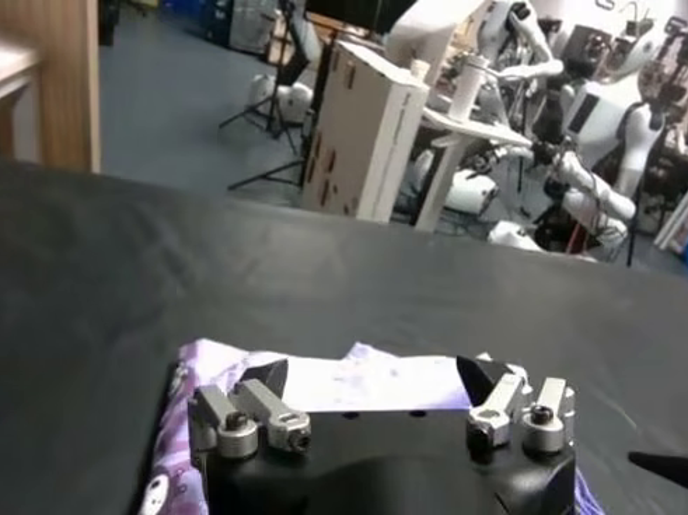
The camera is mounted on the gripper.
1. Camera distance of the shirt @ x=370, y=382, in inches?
Maybe 13.1 inches.
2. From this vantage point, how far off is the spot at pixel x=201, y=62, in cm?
Around 479.3 centimeters.
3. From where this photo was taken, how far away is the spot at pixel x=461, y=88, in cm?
The camera is 135.8 centimeters from the spot at pixel x=461, y=88.
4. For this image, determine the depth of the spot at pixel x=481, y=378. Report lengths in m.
I'd say 0.207 meters.
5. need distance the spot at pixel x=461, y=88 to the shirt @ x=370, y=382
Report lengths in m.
roughly 1.228 meters
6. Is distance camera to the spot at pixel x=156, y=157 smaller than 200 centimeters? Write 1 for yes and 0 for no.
0
